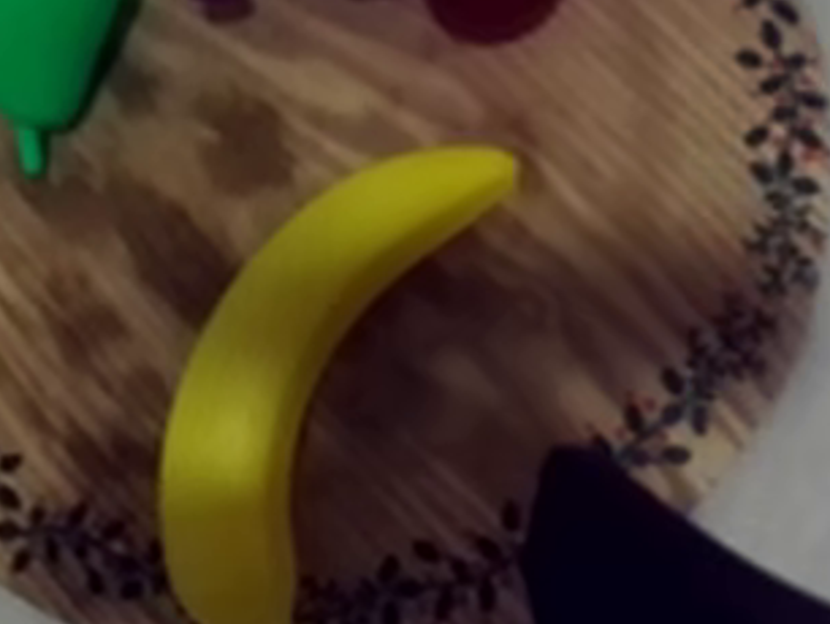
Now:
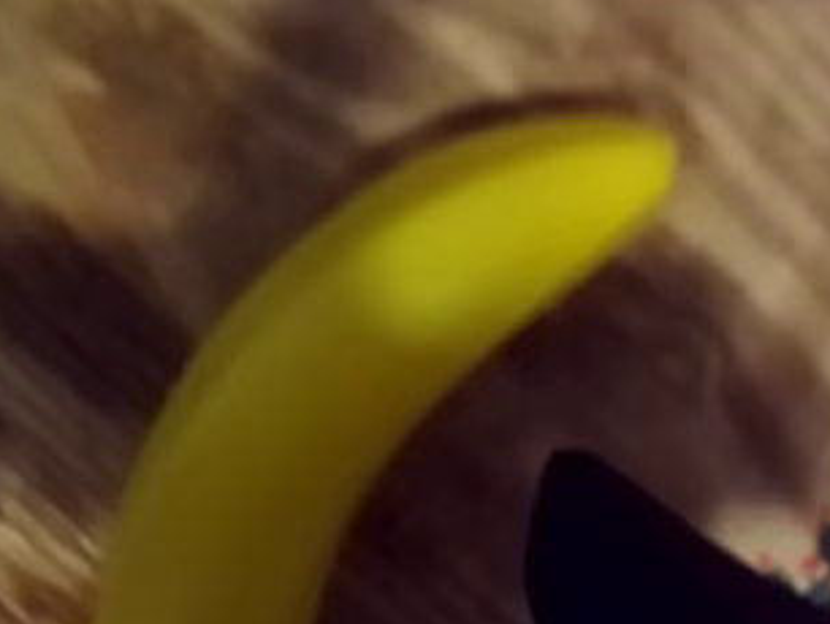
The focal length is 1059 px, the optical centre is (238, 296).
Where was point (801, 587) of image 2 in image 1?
[616, 449]
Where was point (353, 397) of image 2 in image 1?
[335, 257]
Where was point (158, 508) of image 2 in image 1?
[223, 314]
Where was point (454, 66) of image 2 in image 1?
[408, 137]
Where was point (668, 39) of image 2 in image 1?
[526, 126]
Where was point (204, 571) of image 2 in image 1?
[243, 350]
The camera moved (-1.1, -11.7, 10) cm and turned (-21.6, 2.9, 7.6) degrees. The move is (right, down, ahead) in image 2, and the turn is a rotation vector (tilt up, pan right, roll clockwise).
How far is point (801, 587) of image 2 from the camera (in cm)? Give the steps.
Match in image 1: (616, 449)
Lens distortion: too large to triangulate
Estimated depth ≈ 15.0 cm
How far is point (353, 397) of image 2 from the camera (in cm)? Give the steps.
Match in image 1: (335, 257)
Lens distortion: small
Corrected for the turn = (335, 257) rotated by (21.6, -2.9, -7.6) degrees = (252, -178)
Shift in y = -178 − 397 = -575 px
Pixels from centre = -178 − 296 = -474 px
Depth = (focal length × move down − pixels from centre × move ahead) ÷ shift = (1059 × (-11.7) − (-474) × 10) ÷ (-575) = (-12390.3 − (-4740)) ÷ (-575) = -7650.3 ÷ (-575) = 13.3 cm
